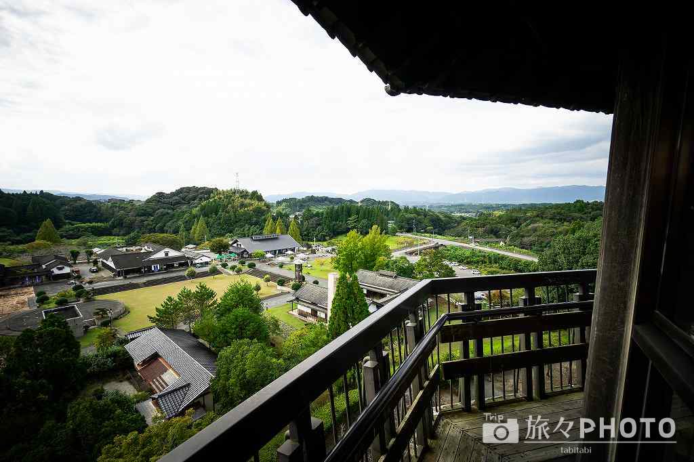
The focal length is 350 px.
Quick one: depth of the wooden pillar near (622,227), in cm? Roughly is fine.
Its depth is about 181 cm.
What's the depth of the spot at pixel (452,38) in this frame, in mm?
It's about 1808 mm away.
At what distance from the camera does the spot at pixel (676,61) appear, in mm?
That's 1633 mm.
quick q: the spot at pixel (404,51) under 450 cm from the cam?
yes
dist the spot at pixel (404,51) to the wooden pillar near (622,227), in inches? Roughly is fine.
It's about 58 in.
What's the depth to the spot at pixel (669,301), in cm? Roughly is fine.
Approximately 167 cm.
